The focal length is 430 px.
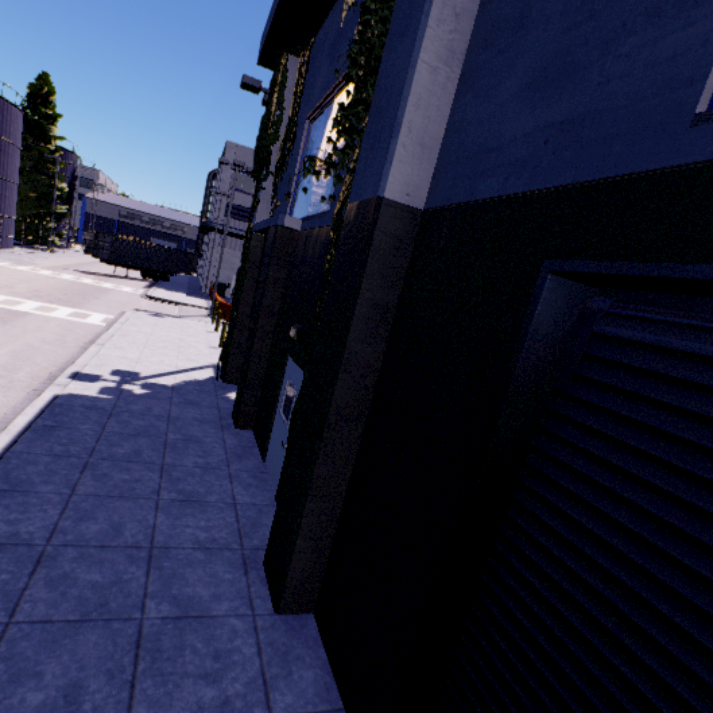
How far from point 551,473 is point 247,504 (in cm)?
577

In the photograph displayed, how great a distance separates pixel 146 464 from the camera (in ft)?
25.3

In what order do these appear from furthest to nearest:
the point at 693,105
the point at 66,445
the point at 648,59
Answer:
the point at 66,445
the point at 648,59
the point at 693,105

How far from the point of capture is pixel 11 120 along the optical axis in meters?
36.3

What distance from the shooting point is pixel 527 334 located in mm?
2805

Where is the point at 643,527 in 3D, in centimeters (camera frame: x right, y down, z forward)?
(147, 89, 227)

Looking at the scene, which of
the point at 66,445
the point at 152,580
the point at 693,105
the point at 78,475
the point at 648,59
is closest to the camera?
the point at 693,105

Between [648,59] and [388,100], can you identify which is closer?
[648,59]

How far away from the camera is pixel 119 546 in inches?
215

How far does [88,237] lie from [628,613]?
45695 mm

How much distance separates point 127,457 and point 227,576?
11.8ft

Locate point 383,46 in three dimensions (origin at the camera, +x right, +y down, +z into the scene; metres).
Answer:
(0.28, -3.45, 5.07)

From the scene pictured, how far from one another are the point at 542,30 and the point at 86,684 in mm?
6581

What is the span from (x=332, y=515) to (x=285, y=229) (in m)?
6.96

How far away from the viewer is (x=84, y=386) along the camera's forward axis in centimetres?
1067

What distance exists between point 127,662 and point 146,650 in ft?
0.68

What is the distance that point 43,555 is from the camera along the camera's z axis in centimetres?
493

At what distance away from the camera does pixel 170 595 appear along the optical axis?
16.1 feet

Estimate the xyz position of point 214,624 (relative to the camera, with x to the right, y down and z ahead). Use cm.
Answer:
(-162, 307, 467)

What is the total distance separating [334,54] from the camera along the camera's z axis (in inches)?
365

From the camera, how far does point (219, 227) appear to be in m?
43.4

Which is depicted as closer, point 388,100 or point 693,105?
point 693,105

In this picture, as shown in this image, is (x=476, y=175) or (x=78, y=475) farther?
(x=78, y=475)
